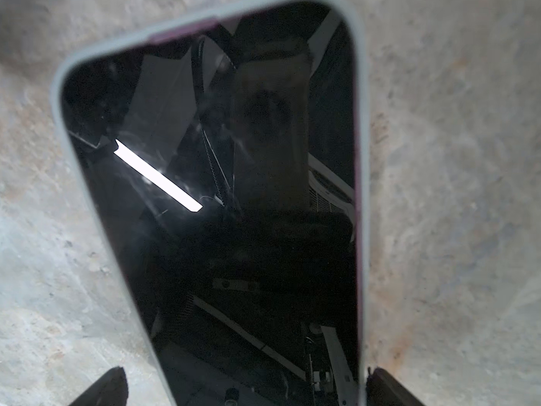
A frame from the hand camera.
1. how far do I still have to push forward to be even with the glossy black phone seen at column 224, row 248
1.3 centimetres
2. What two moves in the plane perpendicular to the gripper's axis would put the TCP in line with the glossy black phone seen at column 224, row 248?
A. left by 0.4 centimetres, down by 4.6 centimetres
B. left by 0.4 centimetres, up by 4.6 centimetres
B
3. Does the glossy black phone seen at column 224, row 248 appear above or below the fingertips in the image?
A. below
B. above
B
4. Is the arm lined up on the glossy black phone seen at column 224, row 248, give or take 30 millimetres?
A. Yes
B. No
B
